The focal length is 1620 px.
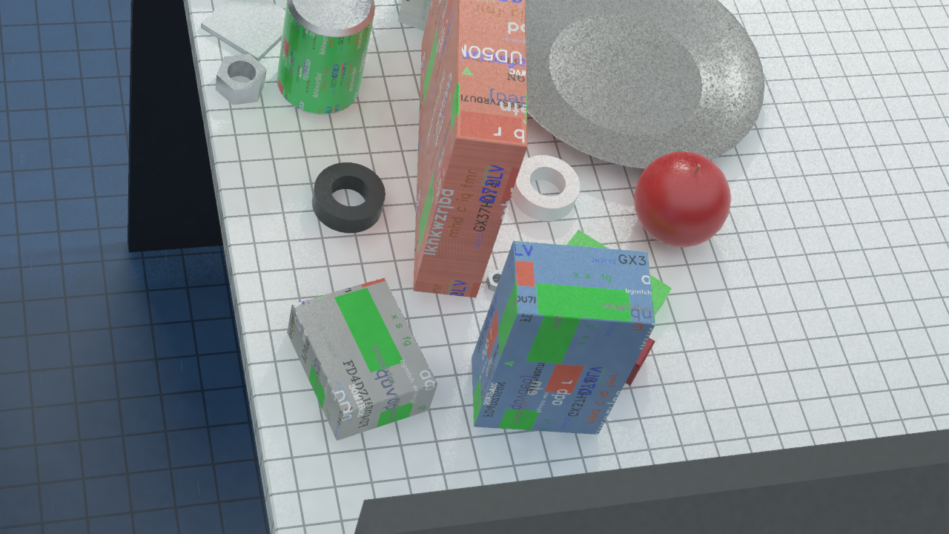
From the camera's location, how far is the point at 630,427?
1.303 metres

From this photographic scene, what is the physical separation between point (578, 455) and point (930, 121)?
0.537 meters

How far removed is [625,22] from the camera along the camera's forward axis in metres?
1.551

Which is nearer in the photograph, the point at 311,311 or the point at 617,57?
the point at 311,311

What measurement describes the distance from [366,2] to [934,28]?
2.029 feet

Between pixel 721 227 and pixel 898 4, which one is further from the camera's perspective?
pixel 898 4

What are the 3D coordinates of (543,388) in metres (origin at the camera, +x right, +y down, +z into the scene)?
(0.052, 0.092, 1.229)

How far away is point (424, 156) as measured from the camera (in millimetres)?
1365

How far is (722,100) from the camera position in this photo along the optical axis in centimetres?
150.9

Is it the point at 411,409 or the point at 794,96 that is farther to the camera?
the point at 794,96

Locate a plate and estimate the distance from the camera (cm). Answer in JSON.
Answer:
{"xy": [641, 77], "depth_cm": 151.5}

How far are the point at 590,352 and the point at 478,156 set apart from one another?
0.545 feet

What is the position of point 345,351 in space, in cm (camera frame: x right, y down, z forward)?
(-9.9, 6.5, 124.3)

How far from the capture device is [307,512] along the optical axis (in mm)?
1210

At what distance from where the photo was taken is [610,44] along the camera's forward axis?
5.023 feet

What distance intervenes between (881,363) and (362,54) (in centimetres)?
51.6

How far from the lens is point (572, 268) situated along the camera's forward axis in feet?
3.843

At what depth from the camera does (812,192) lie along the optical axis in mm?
1479

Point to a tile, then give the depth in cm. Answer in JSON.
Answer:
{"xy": [247, 25], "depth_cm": 145.8}
